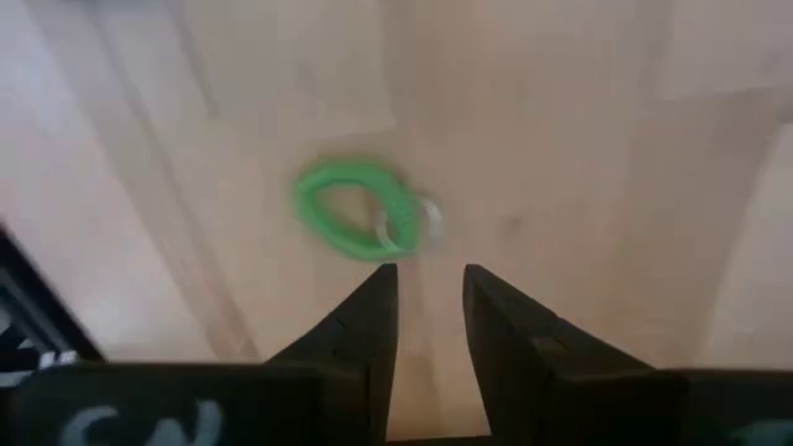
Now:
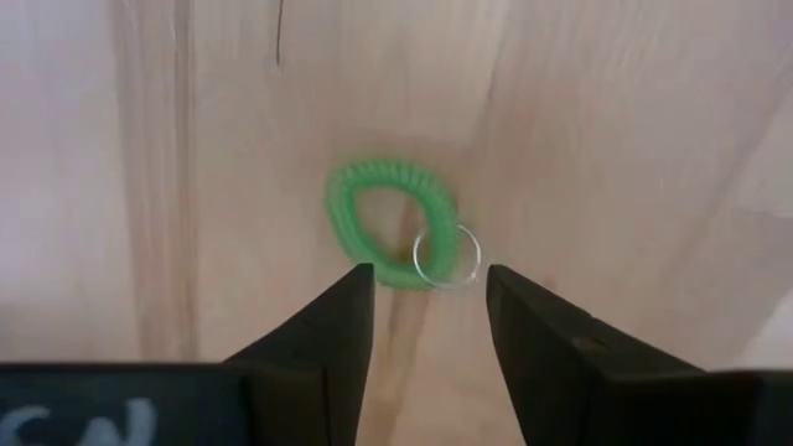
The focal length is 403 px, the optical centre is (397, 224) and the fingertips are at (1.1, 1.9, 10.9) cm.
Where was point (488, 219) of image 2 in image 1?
[435, 181]
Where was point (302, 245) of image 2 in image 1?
[296, 249]
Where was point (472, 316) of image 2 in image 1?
[454, 268]
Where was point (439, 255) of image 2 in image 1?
[403, 230]
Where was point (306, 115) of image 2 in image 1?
[254, 145]
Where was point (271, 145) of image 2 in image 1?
[239, 176]
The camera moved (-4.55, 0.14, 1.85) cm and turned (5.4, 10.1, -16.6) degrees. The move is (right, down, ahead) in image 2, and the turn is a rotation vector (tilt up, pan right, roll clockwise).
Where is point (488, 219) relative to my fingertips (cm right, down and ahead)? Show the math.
In image 1: (435, 181)
Lens distortion: small
With the camera's turn undone = (435, 181) rotated by (-5.4, -10.1, 16.6) degrees = (370, 221)
Shift in x = 370 - 488 = -118 px
Pixels from centre = 370 - 397 = -27 px
Depth = (focal length · move right - pixels from centre · move ahead) / shift = (403 · (-4.55) - (-27) · 1.85) / (-118) = (-1833.65 - (-49.95)) / (-118) = -1783.7 / (-118) = 15.1 cm
Right of the camera = (x - centre x) · depth / focal length = (488 - 397) · 15.1 / 403 = 3.4 cm
Down from the camera = (y - centre y) · depth / focal length = (219 - 224) · 15.1 / 403 = -0.2 cm
Offset = (right, down, depth) - fingertips = (3.4, -0.2, 15.1) - (1.1, 1.9, 10.9) = (2.3, -2.1, 4.2) cm
Would the fingertips close on that exact spot? no
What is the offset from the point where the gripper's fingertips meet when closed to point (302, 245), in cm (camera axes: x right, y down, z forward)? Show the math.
In image 1: (296, 249)
Lens distortion: small
With the camera's turn undone = (296, 249) rotated by (-5.4, -10.1, 16.6) degrees = (207, 247)
Shift in x = 207 - 302 = -95 px
Pixels from centre = 207 - 397 = -190 px
Depth = (focal length · move right - pixels from centre · move ahead) / shift = (403 · (-4.55) - (-190) · 1.85) / (-95) = (-1833.65 - (-351.5)) / (-95) = -1482.15 / (-95) = 15.6 cm
Right of the camera = (x - centre x) · depth / focal length = (302 - 397) · 15.6 / 403 = -3.7 cm
Down from the camera = (y - centre y) · depth / focal length = (245 - 224) · 15.6 / 403 = 0.8 cm
Offset = (right, down, depth) - fingertips = (-3.7, 0.8, 15.6) - (1.1, 1.9, 10.9) = (-4.8, -1.1, 4.7) cm
Would the fingertips close on that exact spot? no
